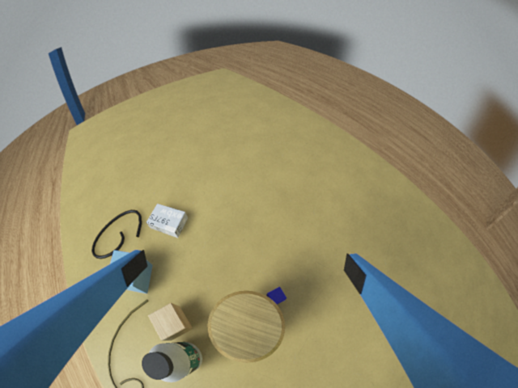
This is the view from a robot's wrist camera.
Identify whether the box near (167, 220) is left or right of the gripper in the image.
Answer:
Left, as far as I can tell.
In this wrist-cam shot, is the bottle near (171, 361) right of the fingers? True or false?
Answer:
false
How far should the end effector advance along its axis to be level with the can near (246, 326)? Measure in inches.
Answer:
The can near (246, 326) is 1.8 in ahead.
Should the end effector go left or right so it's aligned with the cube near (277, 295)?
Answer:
Right.
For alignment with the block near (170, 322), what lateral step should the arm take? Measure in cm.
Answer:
10.7 cm left or so.
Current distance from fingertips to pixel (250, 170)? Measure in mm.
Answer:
Close to 349 mm.
